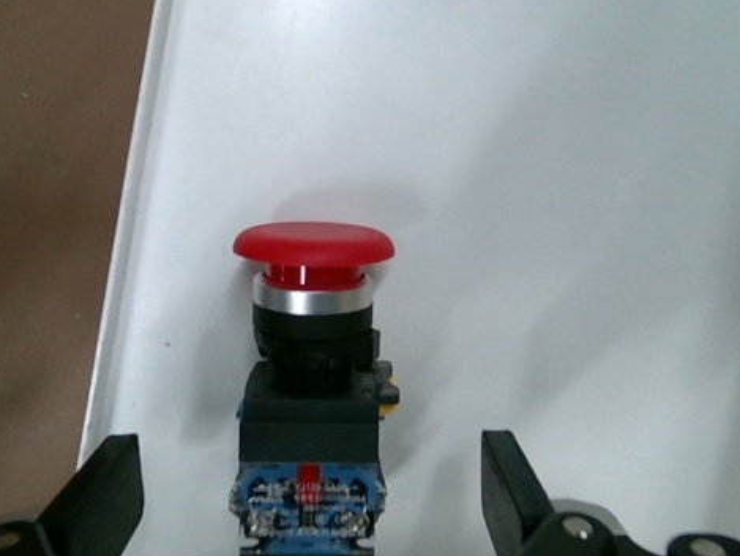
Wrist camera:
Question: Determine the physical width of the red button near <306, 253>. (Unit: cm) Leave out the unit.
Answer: 2.2

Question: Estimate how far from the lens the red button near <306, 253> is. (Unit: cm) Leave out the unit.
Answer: 19.8

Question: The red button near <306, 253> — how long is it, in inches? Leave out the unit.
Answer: 1.9

